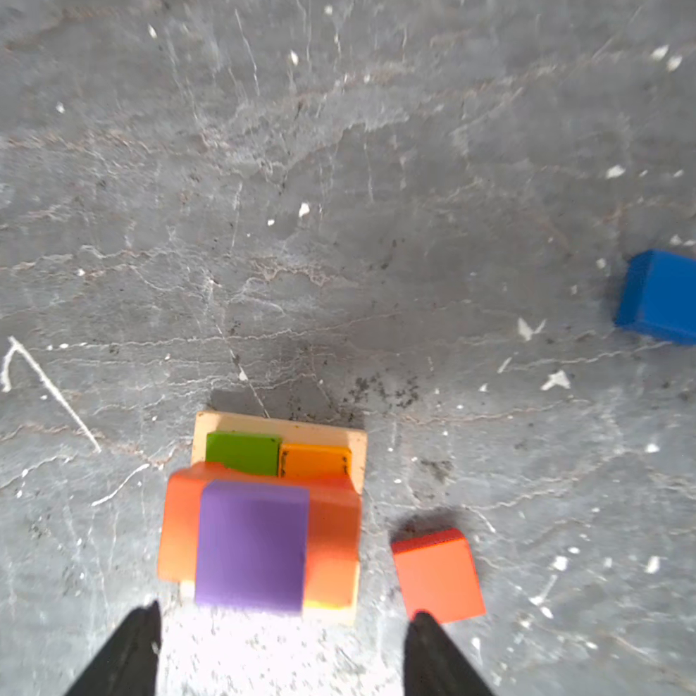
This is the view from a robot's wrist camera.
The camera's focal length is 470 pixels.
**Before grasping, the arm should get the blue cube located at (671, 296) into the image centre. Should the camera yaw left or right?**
Right

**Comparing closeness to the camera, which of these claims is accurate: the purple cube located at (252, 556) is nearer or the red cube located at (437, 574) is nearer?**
The purple cube is nearer

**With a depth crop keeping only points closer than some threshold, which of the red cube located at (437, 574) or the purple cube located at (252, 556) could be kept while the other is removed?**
The purple cube

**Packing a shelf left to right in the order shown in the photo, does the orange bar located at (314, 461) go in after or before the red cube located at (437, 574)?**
Before

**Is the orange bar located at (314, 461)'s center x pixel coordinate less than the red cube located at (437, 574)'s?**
Yes

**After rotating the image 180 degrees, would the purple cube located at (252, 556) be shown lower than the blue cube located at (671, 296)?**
No

